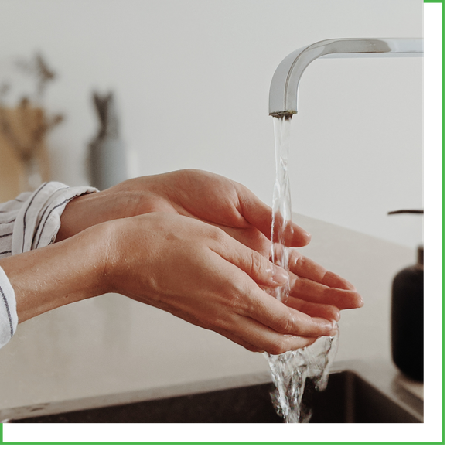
What's the overall length of the dark soap dispenser bottle at 409,315? Use inches. Answer in JSON. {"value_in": 6.5}
Next, the distance between the dark soap dispenser bottle at 409,315 and the curved faucet arm at 329,49. Use inches. Answer in JSON. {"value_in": 11.6}
